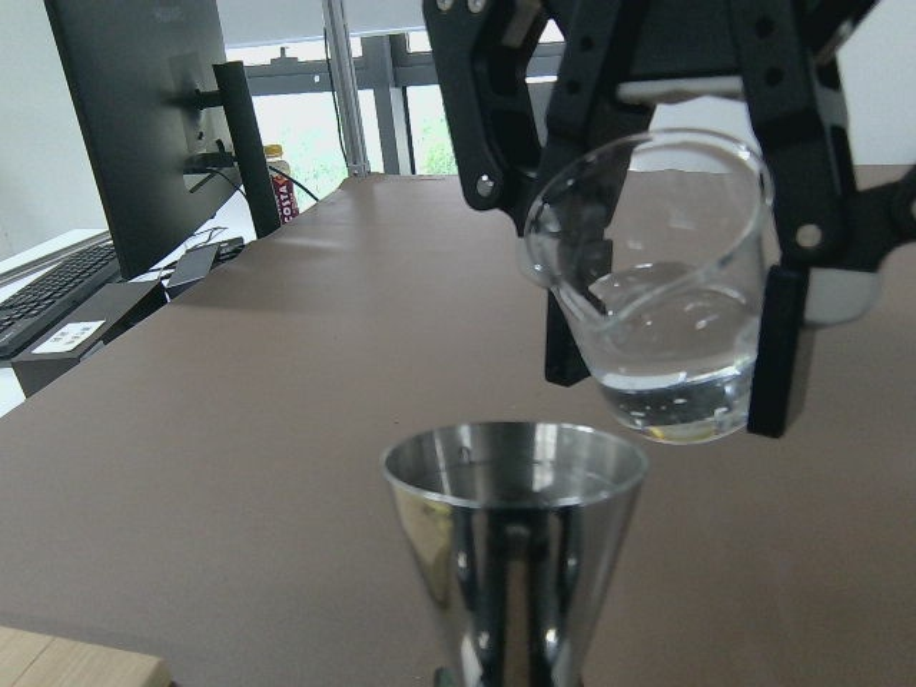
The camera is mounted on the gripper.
**Question:** Tell me if the cup at (644, 235) is wider than 0.1 metres. (Y/N)
**Answer:** N

**Question:** the cup at (644, 235) vs the jigger at (513, 508), which is further away
**Answer:** the cup

